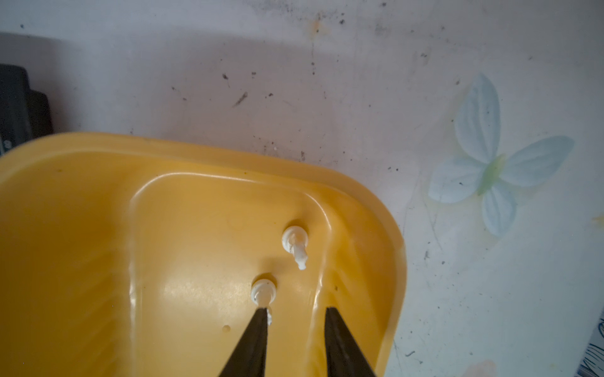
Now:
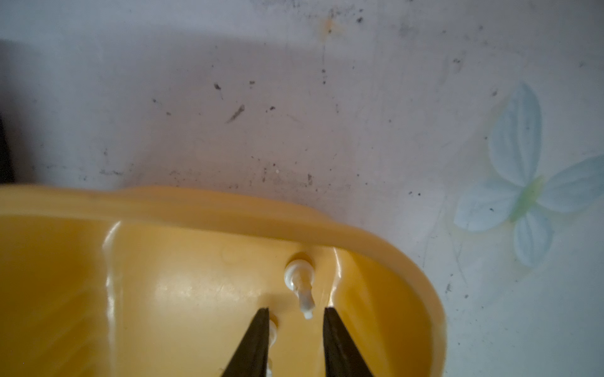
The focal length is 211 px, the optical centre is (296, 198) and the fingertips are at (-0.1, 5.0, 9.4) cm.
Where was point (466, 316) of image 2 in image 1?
[444, 281]
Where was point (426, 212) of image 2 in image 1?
[403, 185]
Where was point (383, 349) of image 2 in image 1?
[367, 295]
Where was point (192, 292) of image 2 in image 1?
[203, 255]
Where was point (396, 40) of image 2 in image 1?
[372, 38]
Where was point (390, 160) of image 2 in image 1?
[371, 139]
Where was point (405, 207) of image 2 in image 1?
[385, 181]
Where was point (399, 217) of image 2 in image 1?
[381, 190]
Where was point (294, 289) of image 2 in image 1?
[290, 247]
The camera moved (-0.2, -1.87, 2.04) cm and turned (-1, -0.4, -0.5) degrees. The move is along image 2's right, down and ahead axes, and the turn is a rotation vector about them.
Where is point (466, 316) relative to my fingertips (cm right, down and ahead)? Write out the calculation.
In image 1: (444, 281)
Lens distortion: small
Without the rotation = (444, 281) rotated by (1, 0.4, 0.5) degrees = (444, 278)
Disparity in y = 278 - 316 = -38 px
Pixels from centre = 278 - 198 = 80 px
Depth = (focal length * move down - pixels from centre * move ahead) / disparity = (211 * (-1.87) - 80 * 2.04) / (-38) = (-394.57 - 163.2) / (-38) = -557.77 / (-38) = 14.7 cm
Right of the camera ≈ 11.9 cm
Down from the camera ≈ 7.7 cm
Offset = (right, down, depth) - fingertips = (11.9, 7.7, 14.7) - (-0.1, 5.0, 9.4) = (12.0, 2.7, 5.3) cm
Between the fingers? no
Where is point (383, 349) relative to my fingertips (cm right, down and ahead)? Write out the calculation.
In image 1: (367, 295)
Lens distortion: small
Without the rotation = (367, 295) rotated by (1, 0.4, 0.5) degrees = (367, 291)
Disparity in y = 291 - 349 = -58 px
Pixels from centre = 291 - 198 = 93 px
Depth = (focal length * move down - pixels from centre * move ahead) / disparity = (211 * (-1.87) - 93 * 2.04) / (-58) = (-394.57 - 189.72) / (-58) = -584.29 / (-58) = 10.1 cm
Right of the camera ≈ 4.2 cm
Down from the camera ≈ 6.7 cm
Offset = (right, down, depth) - fingertips = (4.2, 6.7, 10.1) - (-0.1, 5.0, 9.4) = (4.3, 1.7, 0.7) cm
Between the fingers? no
